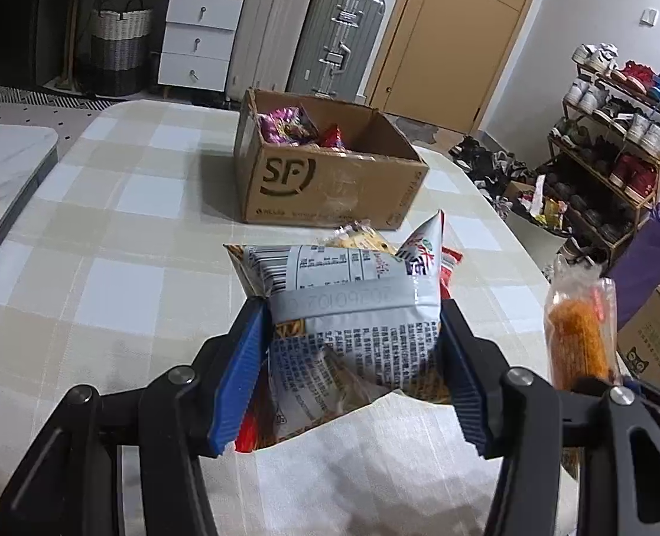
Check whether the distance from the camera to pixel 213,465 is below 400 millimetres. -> Yes
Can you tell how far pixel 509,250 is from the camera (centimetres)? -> Depth: 65.6 centimetres.
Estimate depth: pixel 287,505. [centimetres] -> It's roughly 26.0 centimetres from the lens.
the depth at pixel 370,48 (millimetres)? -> 1910 millimetres or so.
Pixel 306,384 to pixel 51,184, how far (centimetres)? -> ~54.4 centimetres
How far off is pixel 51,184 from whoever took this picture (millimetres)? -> About 420 millimetres.
